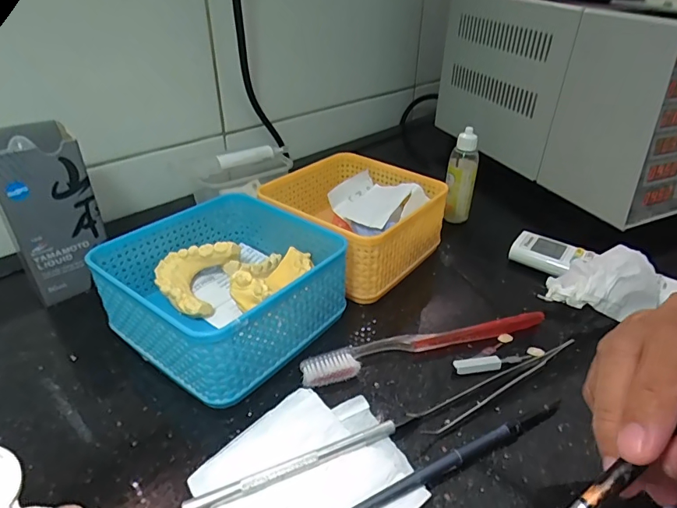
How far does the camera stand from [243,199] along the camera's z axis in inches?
14.63

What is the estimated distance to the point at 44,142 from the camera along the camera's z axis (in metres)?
0.35

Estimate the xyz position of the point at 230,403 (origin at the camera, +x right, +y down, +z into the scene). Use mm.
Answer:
(-64, 90, 276)

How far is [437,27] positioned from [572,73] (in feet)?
1.02

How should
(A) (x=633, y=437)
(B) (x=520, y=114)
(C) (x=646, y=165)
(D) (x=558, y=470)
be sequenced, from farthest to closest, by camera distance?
(B) (x=520, y=114), (C) (x=646, y=165), (D) (x=558, y=470), (A) (x=633, y=437)

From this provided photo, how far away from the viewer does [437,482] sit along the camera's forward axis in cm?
23.9

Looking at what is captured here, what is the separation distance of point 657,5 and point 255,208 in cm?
41.5

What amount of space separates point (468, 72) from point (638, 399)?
0.56 m

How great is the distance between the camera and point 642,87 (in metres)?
0.47

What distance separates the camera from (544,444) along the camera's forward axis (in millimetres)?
254

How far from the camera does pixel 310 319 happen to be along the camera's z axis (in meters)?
0.31

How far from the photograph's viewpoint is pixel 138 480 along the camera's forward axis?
24.4 cm

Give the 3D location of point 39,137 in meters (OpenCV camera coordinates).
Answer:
(-0.218, -0.086, 0.351)

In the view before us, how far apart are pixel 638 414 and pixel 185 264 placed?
30.8cm

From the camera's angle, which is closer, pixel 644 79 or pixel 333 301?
pixel 333 301

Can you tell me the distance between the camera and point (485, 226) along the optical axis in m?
0.63

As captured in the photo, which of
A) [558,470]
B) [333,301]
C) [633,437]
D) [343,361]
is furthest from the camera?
[333,301]

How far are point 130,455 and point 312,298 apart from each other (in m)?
0.13

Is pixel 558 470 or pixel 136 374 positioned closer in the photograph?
pixel 558 470

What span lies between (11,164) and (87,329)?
0.394ft

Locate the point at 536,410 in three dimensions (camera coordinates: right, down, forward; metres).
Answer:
(0.125, 0.098, 0.270)

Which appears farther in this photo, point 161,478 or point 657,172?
point 657,172

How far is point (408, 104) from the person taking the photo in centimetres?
82.2
